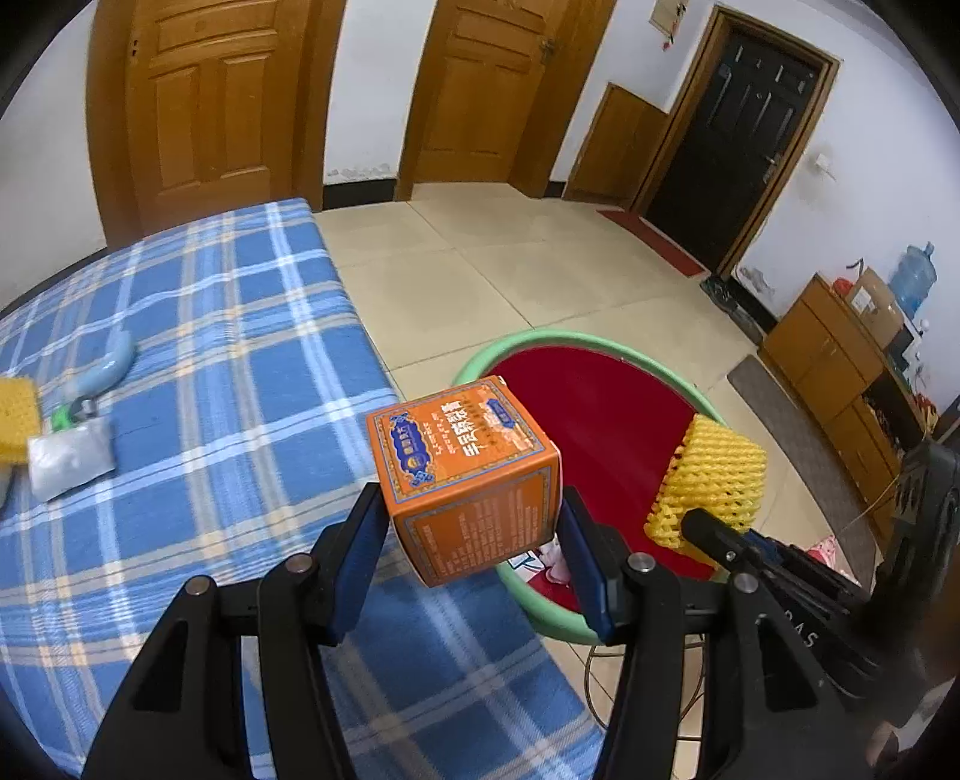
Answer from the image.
farther of the orange box at (468, 470) and the yellow sponge at (718, 470) = The yellow sponge
grip width for the orange box at (468, 470) = 4.6 cm
distance from the orange box at (468, 470) to the yellow sponge at (718, 470) = 14.5 cm
